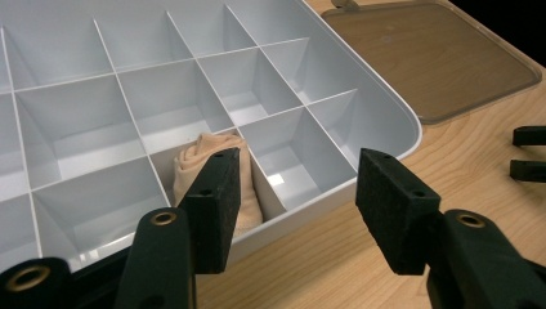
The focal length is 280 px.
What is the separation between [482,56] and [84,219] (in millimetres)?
570

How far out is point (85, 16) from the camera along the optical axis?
23.7 cm

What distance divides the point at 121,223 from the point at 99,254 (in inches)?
0.92

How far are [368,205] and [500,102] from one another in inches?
16.39

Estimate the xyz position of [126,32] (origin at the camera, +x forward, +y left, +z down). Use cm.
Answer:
(26.2, 13.8, -11.5)

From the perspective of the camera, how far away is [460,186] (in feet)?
0.931

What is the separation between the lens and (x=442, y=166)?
0.294 m

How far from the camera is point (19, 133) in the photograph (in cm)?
16.8

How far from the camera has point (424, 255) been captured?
7.3 centimetres

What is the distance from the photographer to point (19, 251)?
179 millimetres

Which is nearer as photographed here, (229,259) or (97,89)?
(229,259)

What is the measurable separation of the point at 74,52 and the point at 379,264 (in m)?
0.325

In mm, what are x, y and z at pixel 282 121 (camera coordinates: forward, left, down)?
(227, -8, -27)

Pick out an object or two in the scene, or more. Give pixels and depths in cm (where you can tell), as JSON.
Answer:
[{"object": "white plastic compartment tray", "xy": [393, 107], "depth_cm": 22.5}, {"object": "rolled beige cloth", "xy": [246, 189]}]

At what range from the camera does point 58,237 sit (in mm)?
161

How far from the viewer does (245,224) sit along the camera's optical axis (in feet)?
0.626

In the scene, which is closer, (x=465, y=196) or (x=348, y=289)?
(x=348, y=289)

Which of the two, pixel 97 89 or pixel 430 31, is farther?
pixel 430 31
